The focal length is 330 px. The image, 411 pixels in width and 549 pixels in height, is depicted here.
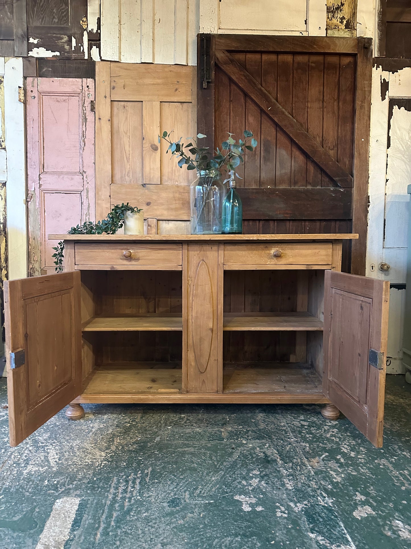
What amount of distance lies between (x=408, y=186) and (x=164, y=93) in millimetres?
1662

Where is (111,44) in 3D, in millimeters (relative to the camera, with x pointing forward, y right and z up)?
(2125, -600, 1460)

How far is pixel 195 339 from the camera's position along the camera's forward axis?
1.69m

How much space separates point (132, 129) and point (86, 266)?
3.38 feet

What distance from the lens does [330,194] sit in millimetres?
2174

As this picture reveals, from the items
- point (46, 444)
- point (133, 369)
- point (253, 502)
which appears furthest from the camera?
point (133, 369)

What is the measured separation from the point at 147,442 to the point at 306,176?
1.81m

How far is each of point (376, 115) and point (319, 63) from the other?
0.50 meters

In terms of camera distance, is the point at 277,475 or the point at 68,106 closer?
the point at 277,475

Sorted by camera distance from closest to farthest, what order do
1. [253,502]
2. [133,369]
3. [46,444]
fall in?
[253,502], [46,444], [133,369]

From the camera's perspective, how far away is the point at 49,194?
2.19m

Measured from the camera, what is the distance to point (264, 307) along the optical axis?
2.26 metres

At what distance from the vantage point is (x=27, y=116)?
2156 millimetres

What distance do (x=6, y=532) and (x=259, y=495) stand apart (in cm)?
81

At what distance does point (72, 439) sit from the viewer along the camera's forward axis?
153cm

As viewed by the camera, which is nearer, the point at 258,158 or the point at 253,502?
the point at 253,502

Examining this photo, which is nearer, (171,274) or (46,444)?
(46,444)

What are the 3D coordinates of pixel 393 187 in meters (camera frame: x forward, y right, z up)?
(2.23, 1.26, 0.58)

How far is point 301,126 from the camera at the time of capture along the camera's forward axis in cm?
214

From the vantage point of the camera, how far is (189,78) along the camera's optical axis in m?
2.14

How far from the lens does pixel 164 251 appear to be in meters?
1.66

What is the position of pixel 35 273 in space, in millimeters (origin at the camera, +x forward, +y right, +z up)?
(2225, -1132, 9)

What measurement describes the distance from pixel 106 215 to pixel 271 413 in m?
1.55
